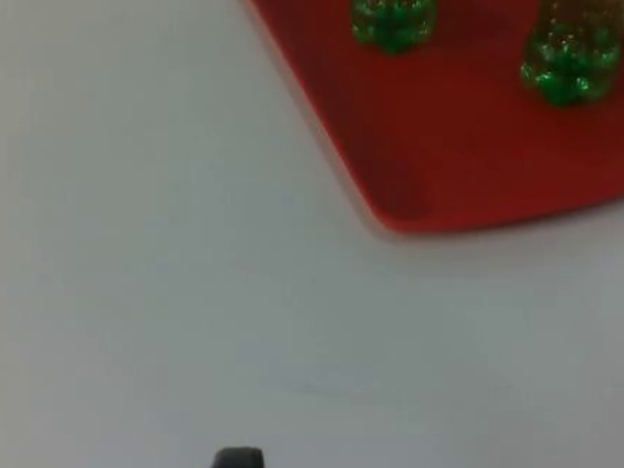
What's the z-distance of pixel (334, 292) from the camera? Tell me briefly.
The depth is 494 mm.
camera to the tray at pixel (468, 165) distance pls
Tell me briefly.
558 mm, roughly.
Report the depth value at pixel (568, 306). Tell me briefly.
I'd say 489 mm.
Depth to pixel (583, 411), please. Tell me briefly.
444 mm, roughly.
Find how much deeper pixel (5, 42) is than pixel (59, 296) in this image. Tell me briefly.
Around 157 mm deeper.
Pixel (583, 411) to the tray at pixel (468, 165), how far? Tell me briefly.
They're about 179 mm apart.
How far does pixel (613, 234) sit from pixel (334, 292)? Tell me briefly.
Around 170 mm, point to point.
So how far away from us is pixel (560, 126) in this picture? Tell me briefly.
About 582 mm.
